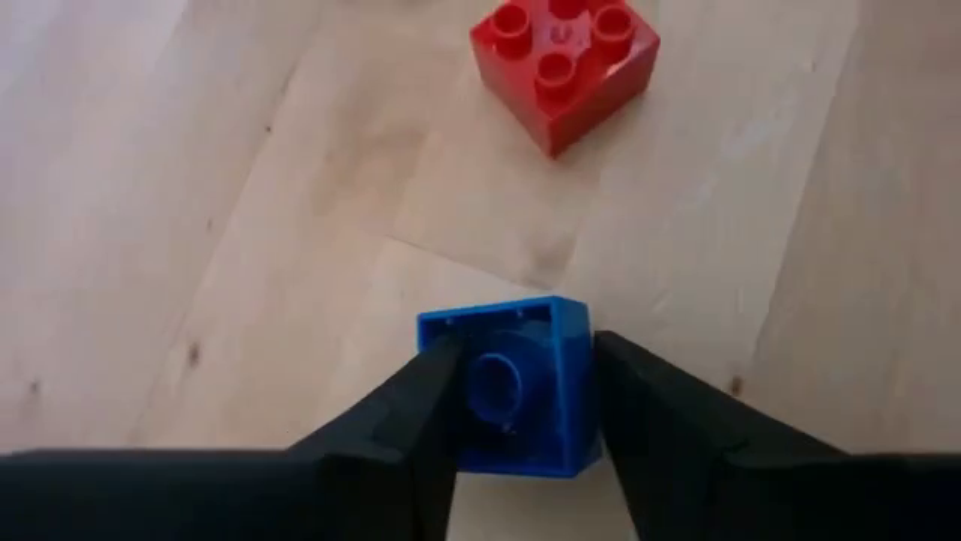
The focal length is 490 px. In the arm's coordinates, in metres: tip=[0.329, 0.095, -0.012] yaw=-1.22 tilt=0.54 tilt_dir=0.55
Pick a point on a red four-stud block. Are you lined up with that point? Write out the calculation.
Red four-stud block: pixel (563, 62)
Where the gripper would land: (529, 360)
Gap right in the picture ≈ 0.008 m
Gap up in the picture ≈ 0.056 m
Picture right, in the arm's axes = (cos(yaw), sin(yaw)) = (cos(-1.22), sin(-1.22)) = (0.344, -0.939)
Picture up, in the arm's axes = (-sin(yaw), cos(yaw)) = (0.939, 0.344)
Move = gap right × picture right + gap up × picture up = 0.008 × (0.344, -0.939) + 0.056 × (0.939, 0.344) = (0.055, 0.012) m
Target = tip + move = (0.329, 0.095) + (0.055, 0.012) = (0.384, 0.107) m
Distance to move = √(0.055² + 0.012²) = 0.056 m
Lined up (within 0.02 m)? 0.056 ≥ 0.02, so no
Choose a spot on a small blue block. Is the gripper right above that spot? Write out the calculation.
Small blue block: pixel (509, 382)
Where the gripper would land: (529, 360)
Gap right in the picture ≈ -0.004 m
Gap up in the picture ≈ -0.004 m
Picture right, in the arm's axes = (cos(yaw), sin(yaw)) = (cos(-1.22), sin(-1.22)) = (0.344, -0.939)
Picture up, in the arm's axes = (-sin(yaw), cos(yaw)) = (0.939, 0.344)
Move = gap right × picture right + gap up × picture up = -0.004 × (0.344, -0.939) + (-0.004) × (0.939, 0.344) = (-0.005, 0.002) m
Target = tip + move = (0.329, 0.095) + (-0.005, 0.002) = (0.324, 0.097) m
Distance to move = √((-0.005)² + 0.002²) = 0.005 m
Lined up (within 0.02 m)? 0.005 < 0.02, so yes
